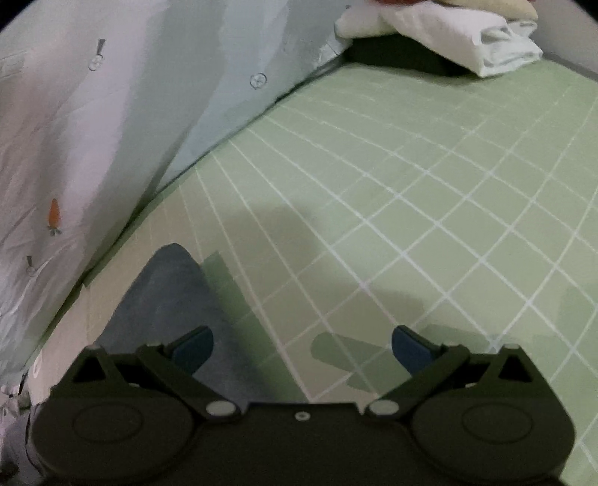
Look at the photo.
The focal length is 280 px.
- Distance from the spot at pixel [150, 234] to the mat at [411, 186], in cm? Digits only.
= 36.7
- Tell me the distance from the viewpoint to the mat at [411, 186]. (in cm) Digits only.
= 22.2
- Quick one: depth of the spot at pixel [111, 127], in cm? Digits only.
= 29.8
